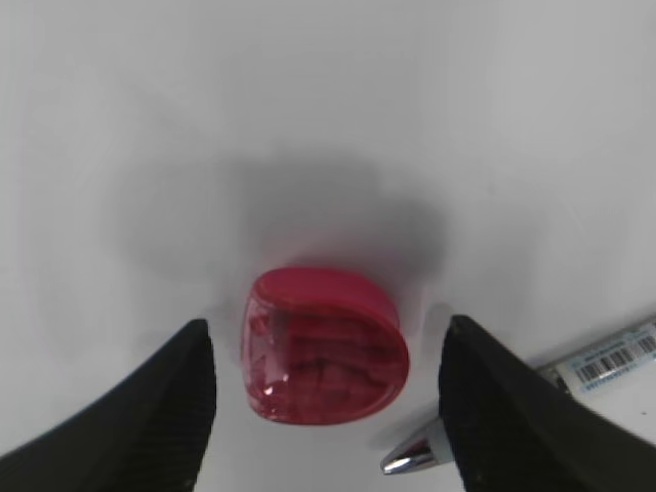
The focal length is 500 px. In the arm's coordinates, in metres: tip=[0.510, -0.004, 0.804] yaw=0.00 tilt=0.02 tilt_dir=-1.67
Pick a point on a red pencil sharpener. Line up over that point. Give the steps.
Red pencil sharpener: pixel (323, 344)
Where the gripper would land: (325, 332)
Gap right in the image ≈ 0.000 m
Gap up in the image ≈ -0.002 m
Image right, in the arm's axes = (cos(yaw), sin(yaw)) = (cos(0.00), sin(0.00)) = (1.000, 0.000)
Image up, in the arm's axes = (-sin(yaw), cos(yaw)) = (0.000, 1.000)
Move = gap right × image right + gap up × image up = 0.000 × (1.000, 0.000) + (-0.002) × (0.000, 1.000) = (0.000, -0.002) m
Target = tip + move = (0.510, -0.004) + (0.000, -0.002) = (0.510, -0.006) m
Length of the move = √(0.000² + (-0.002)²) = 0.002 m
Lined up before moving (within 0.02 m)? 0.002 < 0.02, so yes
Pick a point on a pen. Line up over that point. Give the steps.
Pen: pixel (410, 453)
Where the gripper would land: (325, 332)
Gap right in the image ≈ 0.024 m
Gap up in the image ≈ -0.044 m
Image right, in the arm's axes = (cos(yaw), sin(yaw)) = (cos(0.00), sin(0.00)) = (1.000, 0.000)
Image up, in the arm's axes = (-sin(yaw), cos(yaw)) = (0.000, 1.000)
Move = gap right × image right + gap up × image up = 0.024 × (1.000, 0.000) + (-0.044) × (0.000, 1.000) = (0.024, -0.044) m
Target = tip + move = (0.510, -0.004) + (0.024, -0.044) = (0.534, -0.048) m
Length of the move = √(0.024² + (-0.044)²) = 0.050 m
Lined up before moving (within 0.02 m)? 0.050 ≥ 0.02, so no
